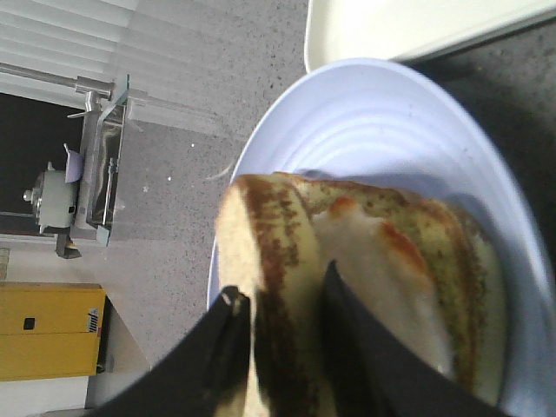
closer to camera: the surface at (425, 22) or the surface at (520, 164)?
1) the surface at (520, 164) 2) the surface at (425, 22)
1
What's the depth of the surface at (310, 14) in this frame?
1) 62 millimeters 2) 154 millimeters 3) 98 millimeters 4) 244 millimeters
4
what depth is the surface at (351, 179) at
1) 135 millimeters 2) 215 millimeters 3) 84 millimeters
2
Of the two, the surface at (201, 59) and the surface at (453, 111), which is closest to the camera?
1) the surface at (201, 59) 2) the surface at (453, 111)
2
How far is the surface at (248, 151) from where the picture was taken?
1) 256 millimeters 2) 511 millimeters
1
